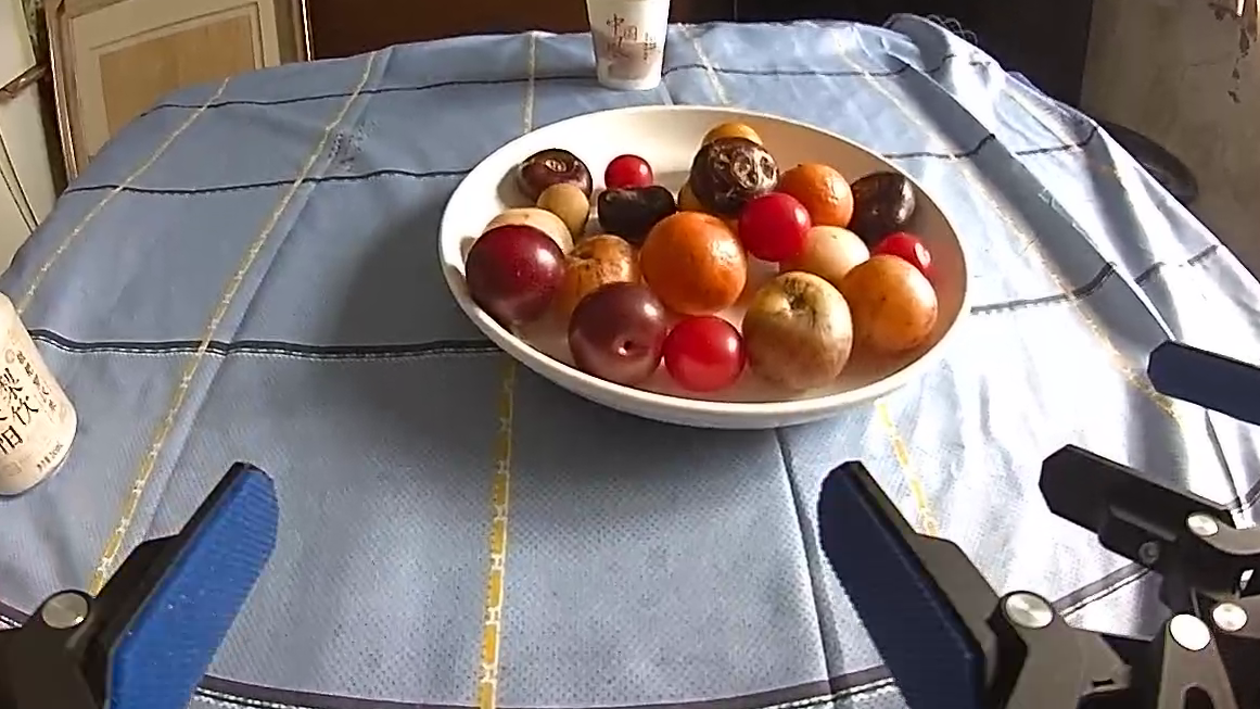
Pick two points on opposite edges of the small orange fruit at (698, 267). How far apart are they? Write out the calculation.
True size ≈ 4.6 cm
Endpoints: (658, 222), (731, 304)
Size in the image = √((731 − 658)² + (304 − 222)²) = 110 px
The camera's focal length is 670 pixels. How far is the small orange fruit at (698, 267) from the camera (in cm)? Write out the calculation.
Depth = focal length × true size / size in the image = 670 × 4.6 / 110 = 28.0 cm
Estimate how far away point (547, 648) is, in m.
0.19
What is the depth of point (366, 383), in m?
0.28
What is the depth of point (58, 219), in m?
0.40
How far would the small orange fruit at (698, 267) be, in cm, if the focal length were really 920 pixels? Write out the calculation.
Depth = focal length × true size / size in the image = 920 × 4.6 / 110 = 38.5 cm
